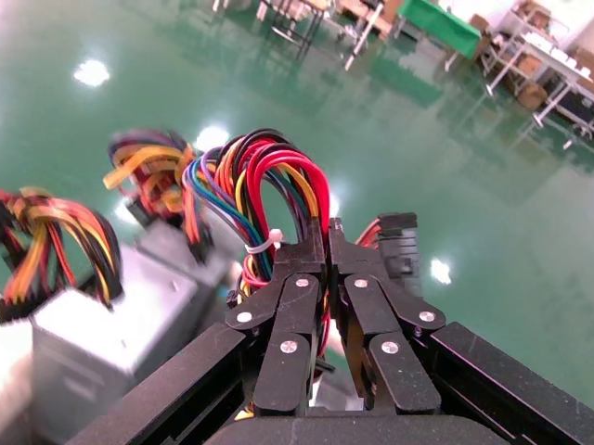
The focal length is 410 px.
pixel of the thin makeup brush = Not in the image.
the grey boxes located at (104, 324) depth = 0.8 ft.
